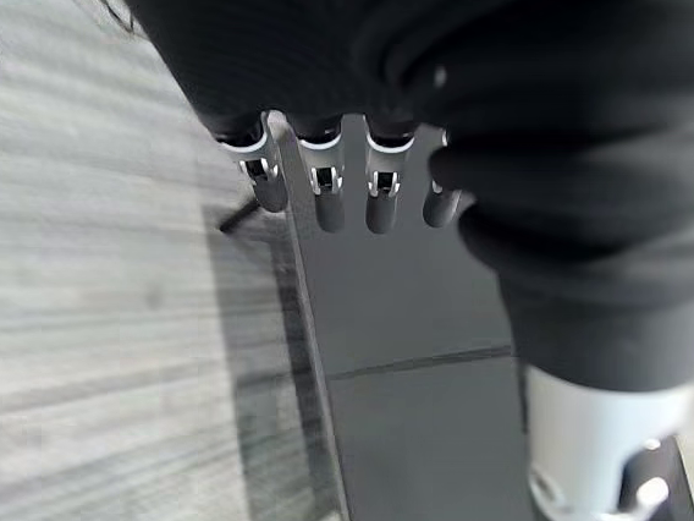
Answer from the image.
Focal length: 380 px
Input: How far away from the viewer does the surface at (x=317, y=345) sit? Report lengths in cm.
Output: About 54.7 cm
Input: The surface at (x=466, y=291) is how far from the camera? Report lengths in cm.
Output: About 39.9 cm
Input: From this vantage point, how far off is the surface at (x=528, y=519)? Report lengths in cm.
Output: About 35.0 cm
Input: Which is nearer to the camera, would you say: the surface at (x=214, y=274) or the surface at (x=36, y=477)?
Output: The surface at (x=36, y=477)
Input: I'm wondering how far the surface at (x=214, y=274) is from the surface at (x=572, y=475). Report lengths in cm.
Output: About 74.4 cm
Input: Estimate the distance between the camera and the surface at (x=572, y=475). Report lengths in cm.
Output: About 7.8 cm
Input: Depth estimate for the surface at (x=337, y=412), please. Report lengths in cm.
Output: About 51.4 cm
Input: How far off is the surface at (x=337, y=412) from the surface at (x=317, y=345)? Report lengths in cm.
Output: About 9.6 cm
